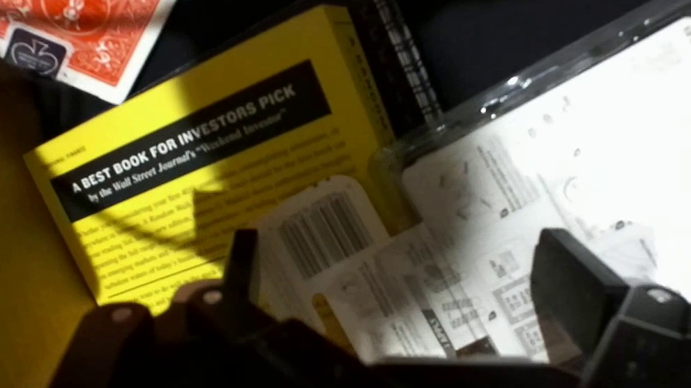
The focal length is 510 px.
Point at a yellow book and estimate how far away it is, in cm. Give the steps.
Position in the image: (169, 213)
Opposite edges: (63, 235), (380, 100)
Apparent span = √((380 - 63)² + (235 - 100)²) = 345 px
Physical span ≈ 13.9 cm
Depth = focal length × physical span / apparent span = 510 × 13.9 / 345 = 20.5 cm
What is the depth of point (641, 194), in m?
0.169
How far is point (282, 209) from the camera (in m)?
0.186
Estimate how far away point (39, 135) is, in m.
0.229
